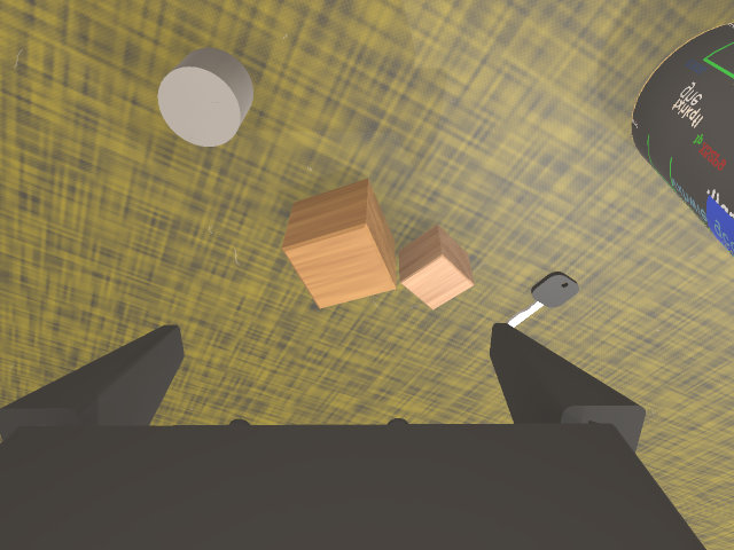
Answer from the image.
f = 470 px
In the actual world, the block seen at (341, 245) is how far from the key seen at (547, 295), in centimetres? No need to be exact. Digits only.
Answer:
15
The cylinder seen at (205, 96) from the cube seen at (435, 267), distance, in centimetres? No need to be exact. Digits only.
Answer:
13
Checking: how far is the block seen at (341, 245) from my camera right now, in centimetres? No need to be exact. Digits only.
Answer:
22
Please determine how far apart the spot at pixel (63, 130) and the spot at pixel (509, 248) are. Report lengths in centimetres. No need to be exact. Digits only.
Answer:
24
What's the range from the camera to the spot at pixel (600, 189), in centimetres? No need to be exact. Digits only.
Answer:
24
